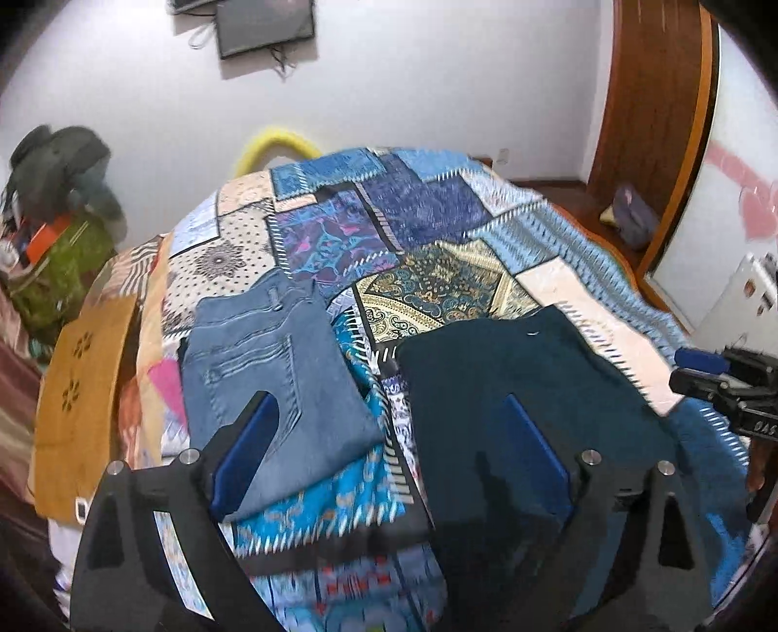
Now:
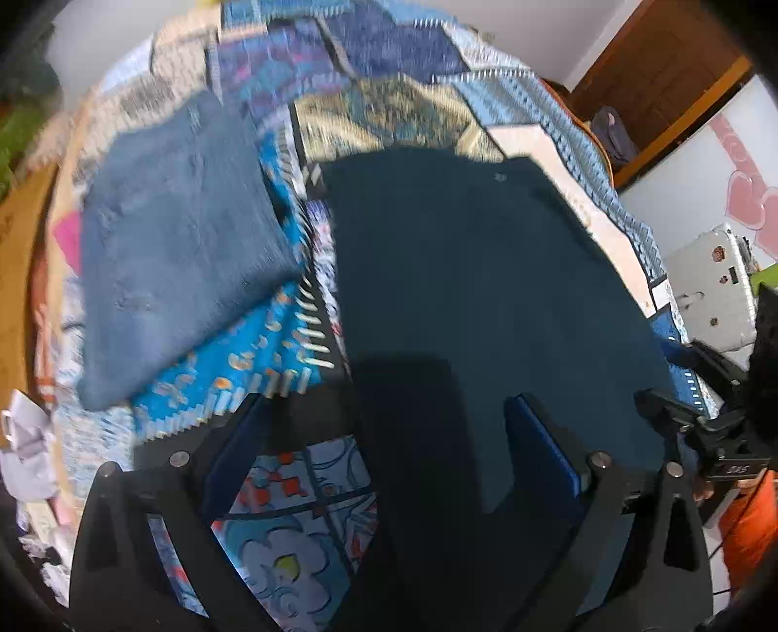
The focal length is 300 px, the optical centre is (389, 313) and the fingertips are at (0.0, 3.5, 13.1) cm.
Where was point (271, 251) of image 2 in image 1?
[363, 424]
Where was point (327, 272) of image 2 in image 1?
[404, 433]
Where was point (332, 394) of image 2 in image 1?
[413, 519]
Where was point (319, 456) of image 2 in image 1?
[404, 557]
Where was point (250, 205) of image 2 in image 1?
[340, 386]
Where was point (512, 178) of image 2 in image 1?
[542, 331]
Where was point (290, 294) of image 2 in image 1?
[379, 453]
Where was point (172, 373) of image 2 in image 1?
[282, 506]
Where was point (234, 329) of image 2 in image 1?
[336, 477]
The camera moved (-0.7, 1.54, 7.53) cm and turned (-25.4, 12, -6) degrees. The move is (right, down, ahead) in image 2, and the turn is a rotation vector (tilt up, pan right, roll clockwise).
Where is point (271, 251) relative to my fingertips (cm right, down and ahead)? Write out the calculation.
Match in image 1: (363, 424)
Lens distortion: too large to triangulate
Depth by eye ≈ 15.4 cm
Right of the camera ≈ -6.6 cm
Down from the camera ≈ -3.4 cm
From the fingertips = (right, down, depth) − fingertips = (-6.6, -3.4, 15.4) − (0.0, 3.5, 13.1) = (-6.6, -6.9, 2.3) cm
Between the fingers? no
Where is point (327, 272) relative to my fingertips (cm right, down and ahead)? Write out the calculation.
Match in image 1: (404, 433)
Lens distortion: too large to triangulate
Depth by eye ≈ 19.9 cm
Right of the camera = (x − centre x) × depth ÷ focal length = (327 − 389) × 19.9 ÷ 300 = -4.1 cm
Down from the camera = (y − centre y) × depth ÷ focal length = (272 − 313) × 19.9 ÷ 300 = -2.7 cm
From the fingertips = (right, down, depth) − fingertips = (-4.1, -2.7, 19.9) − (0.0, 3.5, 13.1) = (-4.1, -6.2, 6.8) cm
Between the fingers? no
